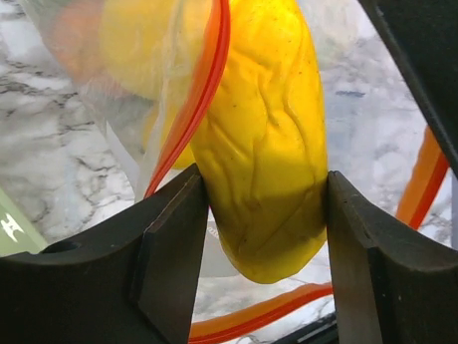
> fingers to the wrinkled yellow fruit @ 257,145 how far
0.028 m.
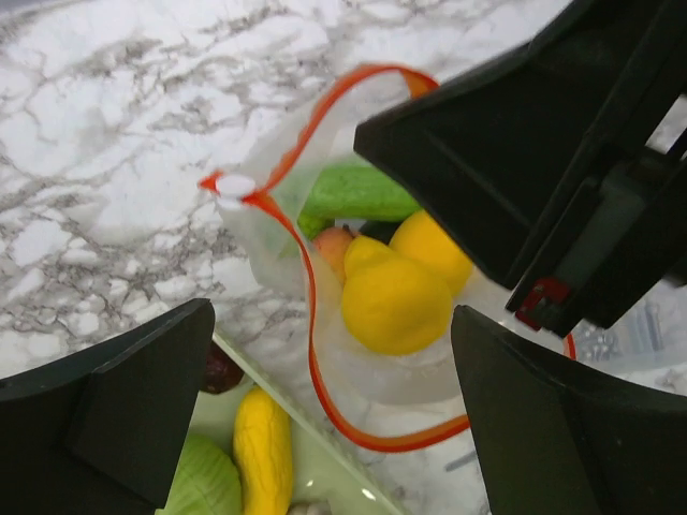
> fingers to the round yellow fruit @ 447,262 how far
0.161 m.
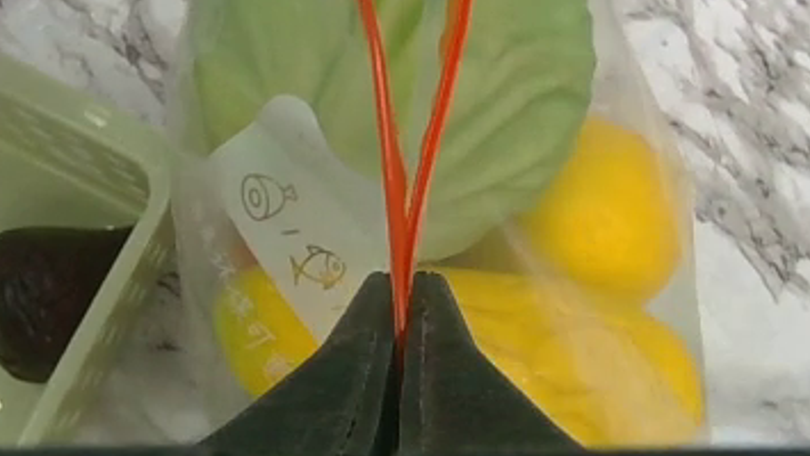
> fingers to the dark purple fruit @ 33,279 how far
0.173 m.
